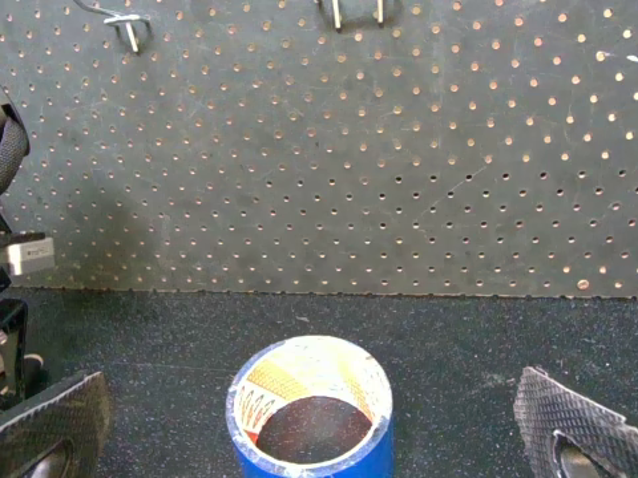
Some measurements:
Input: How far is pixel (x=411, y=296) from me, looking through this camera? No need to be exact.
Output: 37 cm
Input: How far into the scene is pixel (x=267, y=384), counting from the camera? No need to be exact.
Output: 26 cm
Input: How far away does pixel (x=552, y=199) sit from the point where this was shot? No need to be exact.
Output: 31 cm
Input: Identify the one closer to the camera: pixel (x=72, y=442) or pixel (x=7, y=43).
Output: pixel (x=72, y=442)
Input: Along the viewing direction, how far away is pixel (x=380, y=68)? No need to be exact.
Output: 30 cm
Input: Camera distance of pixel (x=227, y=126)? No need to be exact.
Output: 34 cm
